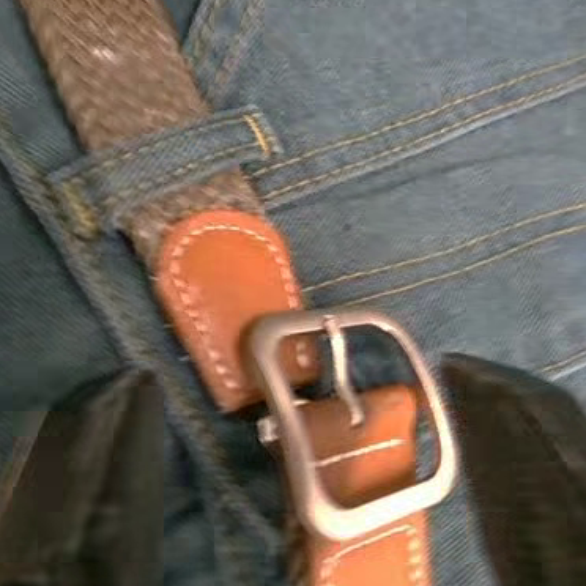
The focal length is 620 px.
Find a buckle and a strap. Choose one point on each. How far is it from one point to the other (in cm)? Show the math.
Buckle: at (330, 520), depth ≈ 9.6 cm
Strap: at (218, 257), depth ≈ 11.0 cm
Offset across the image ≈ 4.6 cm
Depth offset = 11.0 - 9.6 = 1.4 cm
Straight-line distance = √(offset across the image² + depth offset²) = √(4.6² + 1.4²) = 4.8 cm
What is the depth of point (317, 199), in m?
0.138
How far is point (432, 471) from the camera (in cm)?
11.3
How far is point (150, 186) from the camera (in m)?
0.111
